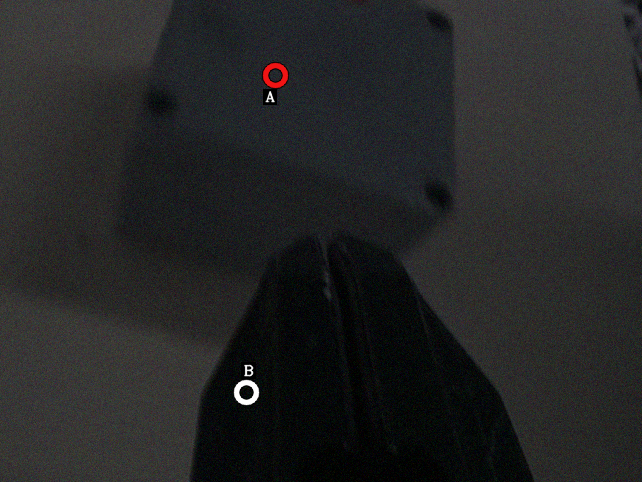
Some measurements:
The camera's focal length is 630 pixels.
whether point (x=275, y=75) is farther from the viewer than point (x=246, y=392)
Yes.
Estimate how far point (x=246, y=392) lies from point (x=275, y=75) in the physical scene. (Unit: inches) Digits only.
3.4
